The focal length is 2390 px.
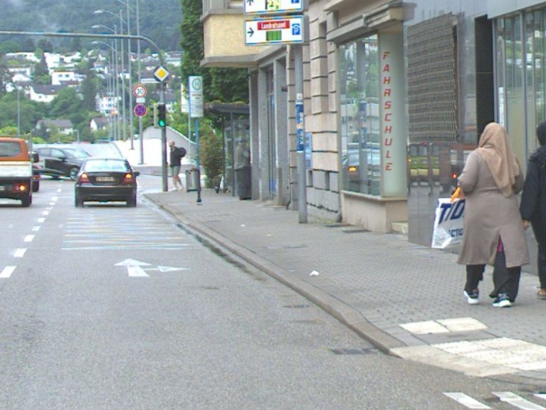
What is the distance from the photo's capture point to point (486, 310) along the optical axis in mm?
19717

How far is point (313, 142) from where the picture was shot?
52.4m

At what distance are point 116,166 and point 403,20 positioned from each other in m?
30.7

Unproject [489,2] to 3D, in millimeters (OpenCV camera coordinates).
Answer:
(2556, -2379, 28129)

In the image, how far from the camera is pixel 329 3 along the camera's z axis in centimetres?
4273

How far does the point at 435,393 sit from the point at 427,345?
278 cm

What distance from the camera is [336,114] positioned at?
153 feet

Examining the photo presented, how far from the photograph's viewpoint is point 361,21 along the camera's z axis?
40.0 meters

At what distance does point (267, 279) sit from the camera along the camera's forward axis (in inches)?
1046

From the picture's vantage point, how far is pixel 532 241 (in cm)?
1996

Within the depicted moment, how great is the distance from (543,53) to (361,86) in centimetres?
1833

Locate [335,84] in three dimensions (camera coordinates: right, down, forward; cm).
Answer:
(122, -234, 4657)

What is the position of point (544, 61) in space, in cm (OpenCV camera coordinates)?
(271, -142, 2372)

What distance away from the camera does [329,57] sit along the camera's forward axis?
48.7 metres

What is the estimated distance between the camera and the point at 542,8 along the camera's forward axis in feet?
77.7
